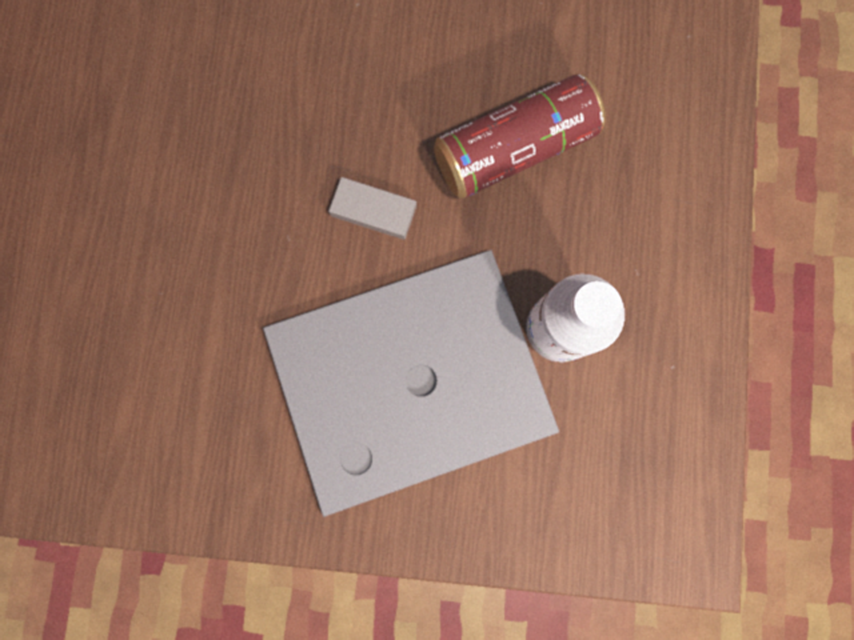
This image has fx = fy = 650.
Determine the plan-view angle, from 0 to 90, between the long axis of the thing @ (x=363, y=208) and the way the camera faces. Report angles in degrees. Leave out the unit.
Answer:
74
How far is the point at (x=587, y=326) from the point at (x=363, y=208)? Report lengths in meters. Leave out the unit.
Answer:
0.219
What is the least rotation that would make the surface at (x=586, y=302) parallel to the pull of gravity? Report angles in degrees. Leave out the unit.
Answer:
90
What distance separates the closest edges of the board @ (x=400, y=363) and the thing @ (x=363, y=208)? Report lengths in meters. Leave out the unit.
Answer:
0.034
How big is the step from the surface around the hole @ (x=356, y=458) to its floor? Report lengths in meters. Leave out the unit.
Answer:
0.004
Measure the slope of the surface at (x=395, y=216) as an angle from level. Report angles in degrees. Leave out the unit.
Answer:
0
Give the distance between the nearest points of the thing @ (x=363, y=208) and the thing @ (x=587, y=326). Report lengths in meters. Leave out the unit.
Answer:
0.122
